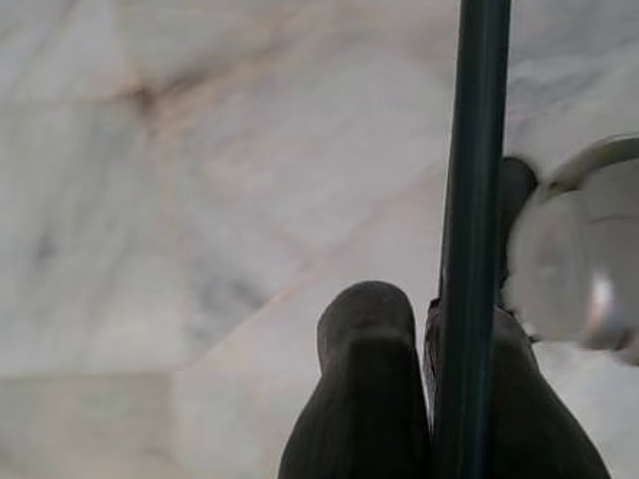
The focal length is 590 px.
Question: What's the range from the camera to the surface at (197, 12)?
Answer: Its depth is about 0.634m.

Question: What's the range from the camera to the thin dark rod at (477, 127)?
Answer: Its depth is about 0.062m.

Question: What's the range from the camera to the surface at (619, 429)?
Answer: Its depth is about 0.606m.

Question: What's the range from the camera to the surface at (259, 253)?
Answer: Its depth is about 0.656m.

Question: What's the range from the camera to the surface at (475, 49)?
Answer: Its depth is about 0.063m.

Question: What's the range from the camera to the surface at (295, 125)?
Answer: Its depth is about 0.630m.

